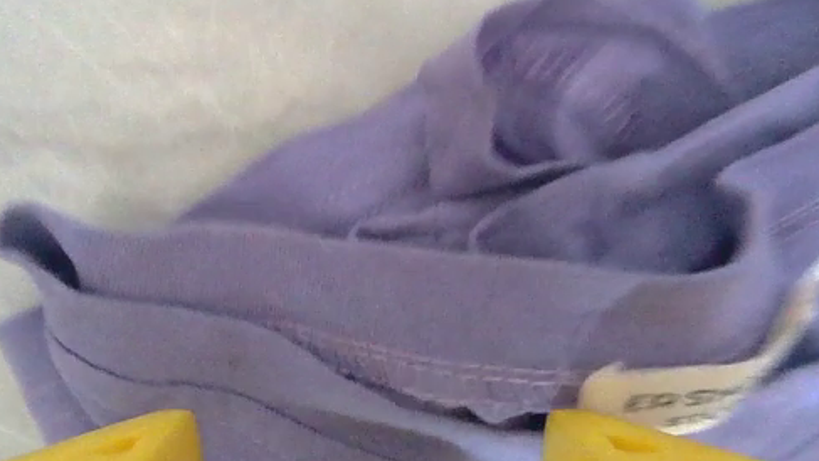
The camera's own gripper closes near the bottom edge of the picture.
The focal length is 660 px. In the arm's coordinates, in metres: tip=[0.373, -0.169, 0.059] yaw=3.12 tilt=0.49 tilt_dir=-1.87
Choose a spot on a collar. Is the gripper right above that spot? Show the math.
Collar: pixel (426, 328)
Going straight down, the gripper lands at: (363, 427)
Offset right in the image ≈ 0.009 m
Offset up in the image ≈ 0.016 m
Image right, in the arm's axes = (cos(yaw), sin(yaw)) = (cos(3.12), sin(3.12)) = (-1.000, 0.022)
Image up, in the arm's axes = (-sin(yaw), cos(yaw)) = (-0.022, -1.000)
Move = offset right * image right + offset up * image up = 0.009 * (-1.000, 0.022) + 0.016 * (-0.022, -1.000) = (-0.009, -0.016) m
Target = tip + move = (0.373, -0.169) + (-0.009, -0.016) = (0.364, -0.185) m
Distance to move = sqrt((-0.009)^2 + (-0.016)^2) = 0.018 m
Lined up (within 0.02 m)? 0.018 < 0.02, so yes
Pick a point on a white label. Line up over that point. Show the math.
White label: pixel (678, 392)
Going straight down, the gripper lands at: (363, 427)
Offset right in the image ≈ 0.041 m
Offset up in the image ≈ 0.008 m
Image right, in the arm's axes = (cos(yaw), sin(yaw)) = (cos(3.12), sin(3.12)) = (-1.000, 0.022)
Image up, in the arm's axes = (-sin(yaw), cos(yaw)) = (-0.022, -1.000)
Move = offset right * image right + offset up * image up = 0.041 * (-1.000, 0.022) + 0.008 * (-0.022, -1.000) = (-0.041, -0.007) m
Target = tip + move = (0.373, -0.169) + (-0.041, -0.007) = (0.332, -0.176) m
Distance to move = sqrt((-0.041)^2 + (-0.007)^2) = 0.042 m
Already lined up (within 0.02 m)? 0.042 >= 0.02, so no
